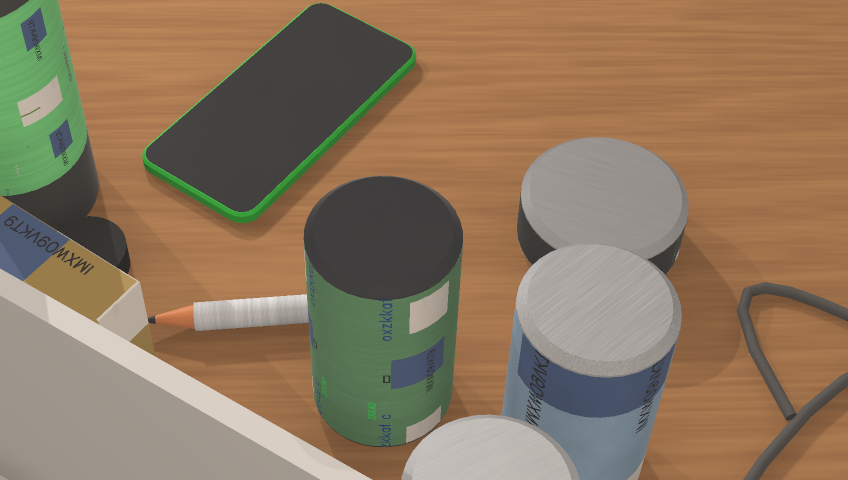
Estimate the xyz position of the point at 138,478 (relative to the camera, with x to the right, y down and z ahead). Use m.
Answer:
(-0.110, 0.092, 0.548)

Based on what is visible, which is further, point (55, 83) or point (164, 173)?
point (164, 173)

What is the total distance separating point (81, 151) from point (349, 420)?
0.661ft

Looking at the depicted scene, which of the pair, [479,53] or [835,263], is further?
[479,53]

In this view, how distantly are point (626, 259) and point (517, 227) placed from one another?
163 millimetres

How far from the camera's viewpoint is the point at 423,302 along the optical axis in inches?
22.76

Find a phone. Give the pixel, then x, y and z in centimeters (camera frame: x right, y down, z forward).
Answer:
[279, 112], at (-8.0, -7.0, 78.5)

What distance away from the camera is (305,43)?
82.1 centimetres

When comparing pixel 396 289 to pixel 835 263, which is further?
pixel 835 263

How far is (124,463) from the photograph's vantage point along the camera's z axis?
1.790ft

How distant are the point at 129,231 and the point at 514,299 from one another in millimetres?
203

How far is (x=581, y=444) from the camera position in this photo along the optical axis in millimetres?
587

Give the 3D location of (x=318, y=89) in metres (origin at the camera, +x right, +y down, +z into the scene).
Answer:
(-0.059, -0.084, 0.797)

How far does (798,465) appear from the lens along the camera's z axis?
661mm

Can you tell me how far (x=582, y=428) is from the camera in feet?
1.894

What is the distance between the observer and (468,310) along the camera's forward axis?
0.713 m

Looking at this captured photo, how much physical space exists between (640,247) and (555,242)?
41mm

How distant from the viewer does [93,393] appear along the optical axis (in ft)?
1.688
